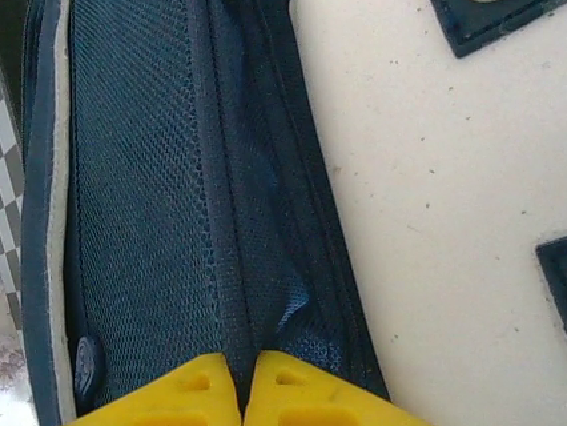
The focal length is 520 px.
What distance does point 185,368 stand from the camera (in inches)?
3.32

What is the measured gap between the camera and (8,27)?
15.75 inches

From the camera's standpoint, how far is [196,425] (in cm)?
7.2

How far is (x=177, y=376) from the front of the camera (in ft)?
0.268

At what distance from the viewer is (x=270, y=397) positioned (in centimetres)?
7.6

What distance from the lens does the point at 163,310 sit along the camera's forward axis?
0.121 metres

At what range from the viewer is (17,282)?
0.487m

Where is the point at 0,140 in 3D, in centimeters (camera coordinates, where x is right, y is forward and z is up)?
(-24.9, 43.3, 6.3)

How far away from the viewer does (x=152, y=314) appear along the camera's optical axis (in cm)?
12.6

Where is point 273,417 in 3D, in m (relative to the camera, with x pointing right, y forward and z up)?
(-0.001, 0.071, -0.027)

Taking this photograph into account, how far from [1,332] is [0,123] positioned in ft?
1.027

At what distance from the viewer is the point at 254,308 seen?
9.9cm

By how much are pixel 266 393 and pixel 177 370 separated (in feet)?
0.052

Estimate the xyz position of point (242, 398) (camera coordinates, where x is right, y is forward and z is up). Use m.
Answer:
(-0.006, 0.080, -0.028)
